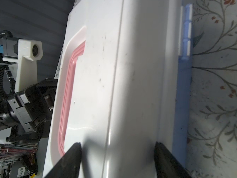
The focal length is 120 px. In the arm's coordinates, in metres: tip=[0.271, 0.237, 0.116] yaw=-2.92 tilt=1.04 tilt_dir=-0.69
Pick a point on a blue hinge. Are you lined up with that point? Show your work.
Blue hinge: at (187, 31)
Going straight down, the gripper lands at: (117, 149)
Offset right in the picture ≈ 0.054 m
Offset up in the picture ≈ 0.091 m
Picture right, in the arm's axes = (cos(yaw), sin(yaw)) = (cos(-2.92), sin(-2.92)) = (-0.976, -0.220)
Picture up, in the arm's axes = (-sin(yaw), cos(yaw)) = (0.220, -0.976)
Move = offset right × picture right + offset up × picture up = 0.054 × (-0.976, -0.220) + 0.091 × (0.220, -0.976) = (-0.033, -0.101) m
New position = tip + move = (0.271, 0.237) + (-0.033, -0.101) = (0.238, 0.136) m
Length of the move = √((-0.033)² + (-0.101)²) = 0.106 m
Lined up (within 0.02 m)? 0.106 ≥ 0.02, so no
